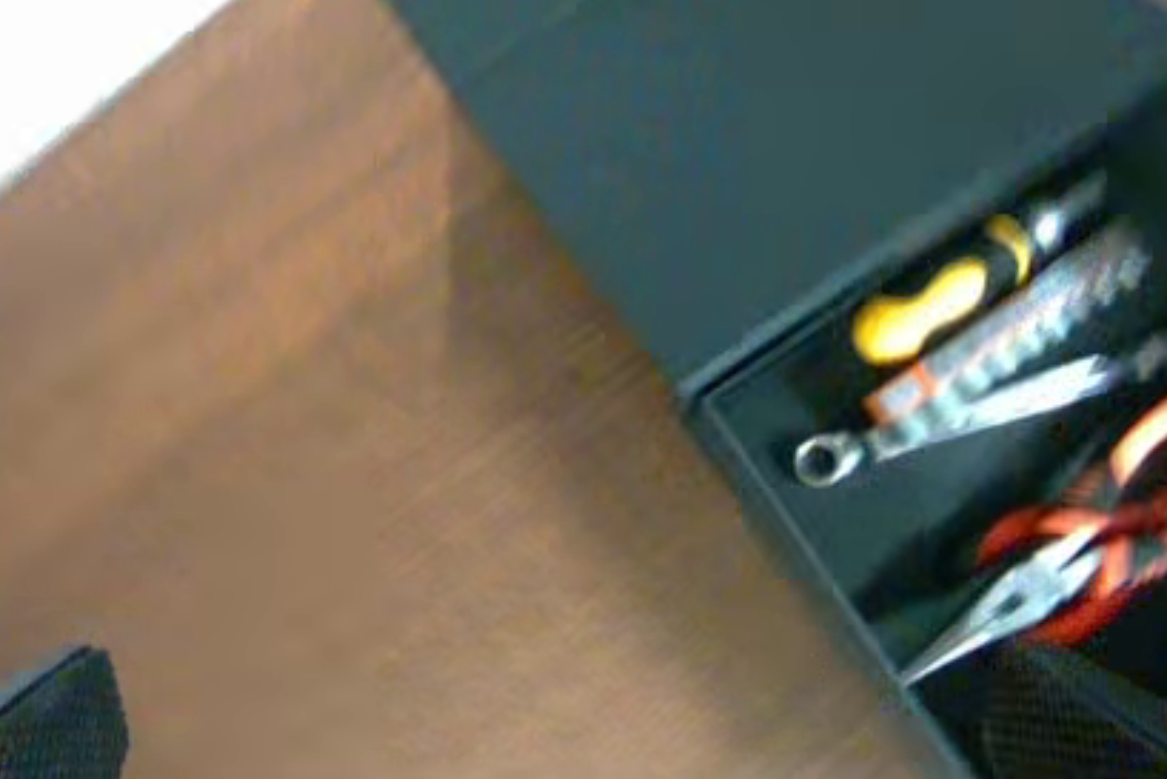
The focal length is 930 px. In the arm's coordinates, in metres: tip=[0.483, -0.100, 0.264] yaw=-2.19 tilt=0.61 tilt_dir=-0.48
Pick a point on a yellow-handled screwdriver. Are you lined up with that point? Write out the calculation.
Yellow-handled screwdriver: pixel (980, 272)
Going straight down, the gripper lands at: (625, 554)
Offset right in the image ~ 0.130 m
Offset up in the image ~ 0.102 m
Image right, in the arm's axes = (cos(yaw), sin(yaw)) = (cos(-2.19), sin(-2.19)) = (-0.580, -0.814)
Image up, in the arm's axes = (-sin(yaw), cos(yaw)) = (0.814, -0.580)
Move = offset right * image right + offset up * image up = 0.130 * (-0.580, -0.814) + 0.102 * (0.814, -0.580) = (0.008, -0.165) m
Target = tip + move = (0.483, -0.100) + (0.008, -0.165) = (0.491, -0.265) m
Distance to move = sqrt(0.008**2 + (-0.165)**2) = 0.165 m
Lined up (within 0.02 m)? 0.165 >= 0.02, so no
